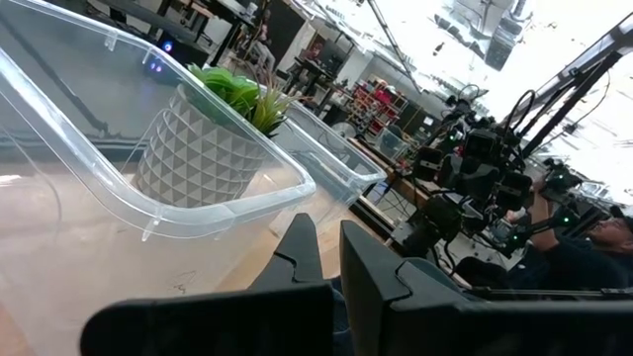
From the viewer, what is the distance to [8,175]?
6.95 inches

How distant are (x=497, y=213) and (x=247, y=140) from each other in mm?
472

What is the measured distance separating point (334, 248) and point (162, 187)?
0.998 feet

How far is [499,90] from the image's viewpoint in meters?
4.02

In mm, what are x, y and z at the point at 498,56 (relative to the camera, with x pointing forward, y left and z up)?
(3955, -2242, 1539)

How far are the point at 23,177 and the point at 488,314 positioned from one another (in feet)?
0.75

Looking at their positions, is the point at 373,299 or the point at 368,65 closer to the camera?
the point at 373,299

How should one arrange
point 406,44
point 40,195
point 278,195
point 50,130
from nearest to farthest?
point 50,130
point 40,195
point 278,195
point 406,44

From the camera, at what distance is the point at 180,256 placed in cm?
21.6

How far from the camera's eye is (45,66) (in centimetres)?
29.4

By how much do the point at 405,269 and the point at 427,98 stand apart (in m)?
4.67

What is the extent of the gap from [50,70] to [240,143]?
7.39 inches

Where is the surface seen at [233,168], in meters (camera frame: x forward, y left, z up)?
(0.341, 0.091, 0.013)

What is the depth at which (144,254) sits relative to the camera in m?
0.19

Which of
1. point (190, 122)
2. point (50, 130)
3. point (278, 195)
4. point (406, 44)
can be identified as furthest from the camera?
point (406, 44)

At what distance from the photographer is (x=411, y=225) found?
0.75 meters

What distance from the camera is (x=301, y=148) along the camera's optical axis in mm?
449

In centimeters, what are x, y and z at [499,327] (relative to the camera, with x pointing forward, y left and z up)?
(4.2, -2.4, -1.9)

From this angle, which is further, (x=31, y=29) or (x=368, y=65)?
(x=368, y=65)

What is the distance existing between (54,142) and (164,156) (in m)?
0.21

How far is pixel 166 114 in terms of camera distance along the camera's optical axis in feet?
1.14

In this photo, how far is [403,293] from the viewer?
0.234 feet

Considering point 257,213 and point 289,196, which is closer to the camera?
point 257,213
